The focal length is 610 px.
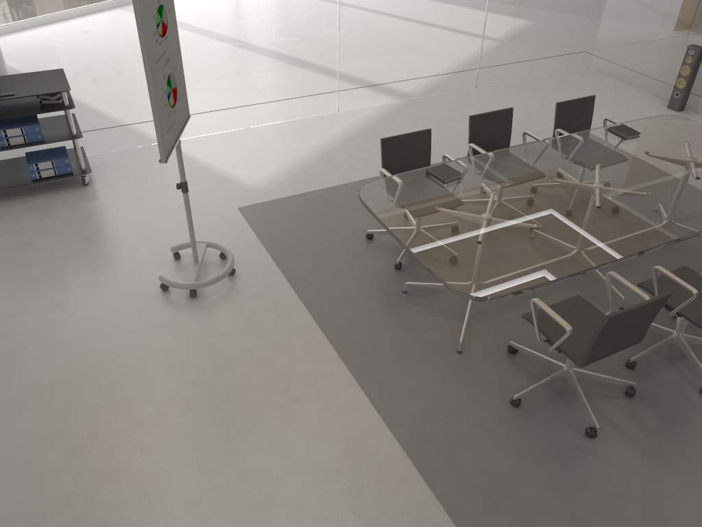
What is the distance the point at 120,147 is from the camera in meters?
5.85

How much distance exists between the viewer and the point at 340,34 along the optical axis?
247 inches

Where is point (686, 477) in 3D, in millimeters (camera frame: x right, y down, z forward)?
(1667, 1064, 3019)

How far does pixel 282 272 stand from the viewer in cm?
432

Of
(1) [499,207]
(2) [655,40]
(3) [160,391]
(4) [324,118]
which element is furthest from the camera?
(2) [655,40]

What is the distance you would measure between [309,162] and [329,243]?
4.53 ft

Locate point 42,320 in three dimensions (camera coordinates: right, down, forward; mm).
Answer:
(-1962, 360, 3871)

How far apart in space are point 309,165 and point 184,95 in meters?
2.00

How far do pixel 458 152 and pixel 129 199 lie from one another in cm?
309

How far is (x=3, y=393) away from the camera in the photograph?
337 cm

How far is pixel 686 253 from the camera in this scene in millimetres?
4623

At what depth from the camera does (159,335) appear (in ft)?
12.4

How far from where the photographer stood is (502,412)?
3335mm

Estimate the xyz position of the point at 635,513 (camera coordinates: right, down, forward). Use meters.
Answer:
(1.34, 1.17, 2.86)

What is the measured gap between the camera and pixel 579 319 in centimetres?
333

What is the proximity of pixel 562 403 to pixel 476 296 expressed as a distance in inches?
36.4

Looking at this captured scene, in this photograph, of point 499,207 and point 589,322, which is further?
point 499,207

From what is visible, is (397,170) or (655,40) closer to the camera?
(397,170)

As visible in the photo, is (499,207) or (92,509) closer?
(92,509)

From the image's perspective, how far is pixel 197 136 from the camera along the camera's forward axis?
6.14 meters

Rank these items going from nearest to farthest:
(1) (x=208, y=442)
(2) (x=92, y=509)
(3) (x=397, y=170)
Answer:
1. (2) (x=92, y=509)
2. (1) (x=208, y=442)
3. (3) (x=397, y=170)

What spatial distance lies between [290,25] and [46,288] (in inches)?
135

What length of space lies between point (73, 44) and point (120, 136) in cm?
91
